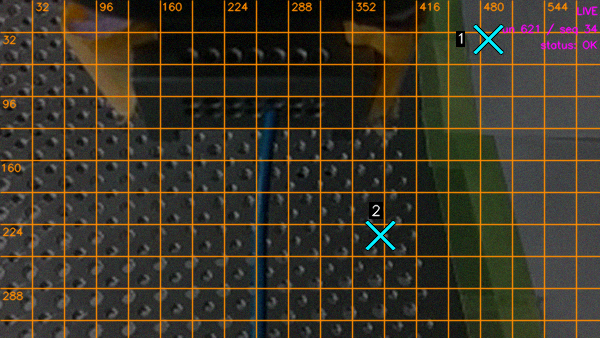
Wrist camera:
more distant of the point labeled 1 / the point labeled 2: the point labeled 1
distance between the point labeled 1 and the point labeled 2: 19.1 centimetres
